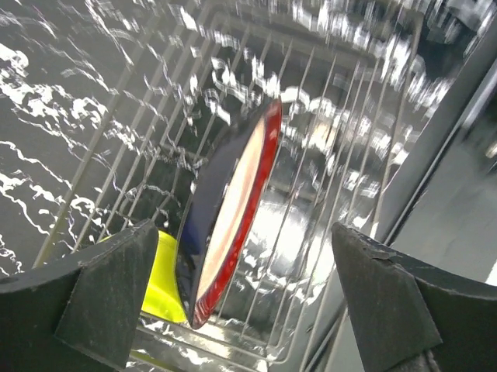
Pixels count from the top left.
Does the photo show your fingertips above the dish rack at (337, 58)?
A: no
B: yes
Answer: A
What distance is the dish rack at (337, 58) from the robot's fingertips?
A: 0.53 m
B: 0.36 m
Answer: B
